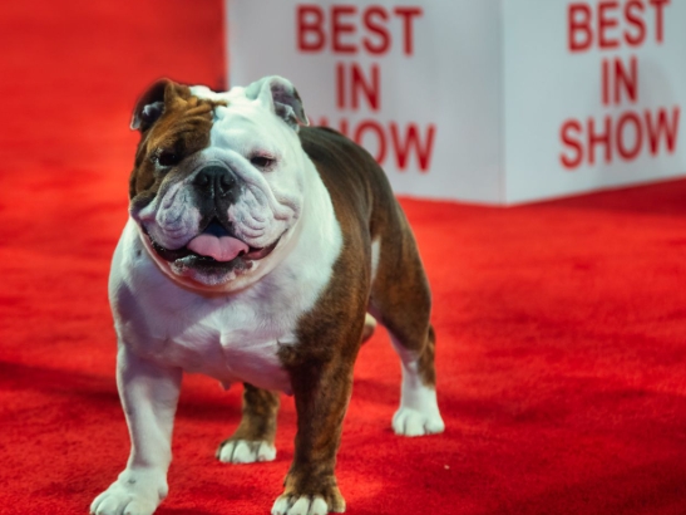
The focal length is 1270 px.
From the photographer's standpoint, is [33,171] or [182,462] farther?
[33,171]

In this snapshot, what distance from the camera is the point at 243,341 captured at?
226 centimetres

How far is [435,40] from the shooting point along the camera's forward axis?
581cm

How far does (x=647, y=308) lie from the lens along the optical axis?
3.95m

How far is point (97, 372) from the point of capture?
3.44m

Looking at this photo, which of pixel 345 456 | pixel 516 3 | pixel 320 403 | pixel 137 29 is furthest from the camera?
pixel 137 29

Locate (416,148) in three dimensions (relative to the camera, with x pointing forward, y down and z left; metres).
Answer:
(5.96, -0.51, -0.35)

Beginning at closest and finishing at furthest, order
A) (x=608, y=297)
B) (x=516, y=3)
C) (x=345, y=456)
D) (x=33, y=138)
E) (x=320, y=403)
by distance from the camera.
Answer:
(x=320, y=403) < (x=345, y=456) < (x=608, y=297) < (x=516, y=3) < (x=33, y=138)

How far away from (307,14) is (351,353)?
400 centimetres

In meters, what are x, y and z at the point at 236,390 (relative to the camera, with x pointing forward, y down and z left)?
(3.29, 0.34, 0.28)

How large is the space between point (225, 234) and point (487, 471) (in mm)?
857

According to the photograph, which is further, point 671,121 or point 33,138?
point 33,138

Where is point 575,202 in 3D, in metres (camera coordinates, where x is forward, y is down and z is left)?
(5.75, -0.25, -1.05)

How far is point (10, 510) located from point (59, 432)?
0.49 meters

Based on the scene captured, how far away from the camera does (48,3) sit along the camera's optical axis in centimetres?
1057

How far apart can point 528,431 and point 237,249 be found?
41.1 inches

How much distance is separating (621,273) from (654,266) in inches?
6.2

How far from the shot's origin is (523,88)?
18.9 ft

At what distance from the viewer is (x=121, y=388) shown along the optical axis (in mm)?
2385

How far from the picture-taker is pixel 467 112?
5795 mm

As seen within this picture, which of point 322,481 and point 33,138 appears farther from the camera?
point 33,138

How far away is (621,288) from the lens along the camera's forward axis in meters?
4.20

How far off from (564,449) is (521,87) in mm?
3218
